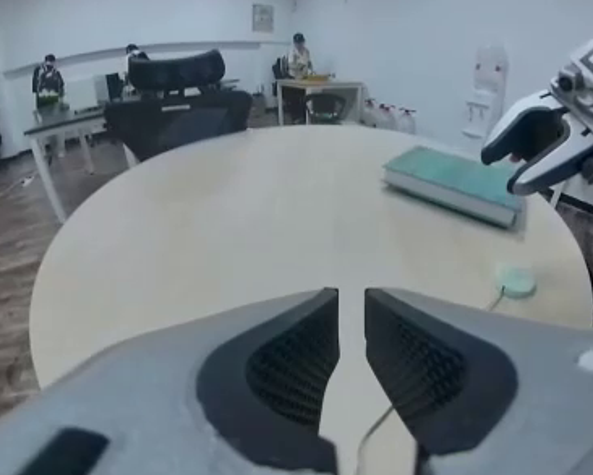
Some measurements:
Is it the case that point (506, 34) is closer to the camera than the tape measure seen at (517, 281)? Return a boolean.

false

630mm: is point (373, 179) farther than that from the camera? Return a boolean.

false

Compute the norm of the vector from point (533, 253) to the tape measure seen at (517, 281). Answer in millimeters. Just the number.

76

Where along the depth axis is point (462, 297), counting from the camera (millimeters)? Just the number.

244

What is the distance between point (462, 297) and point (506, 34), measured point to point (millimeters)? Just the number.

2795

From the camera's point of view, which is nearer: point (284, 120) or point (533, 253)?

point (533, 253)

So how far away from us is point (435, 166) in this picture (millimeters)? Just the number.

406

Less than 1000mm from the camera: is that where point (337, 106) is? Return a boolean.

false

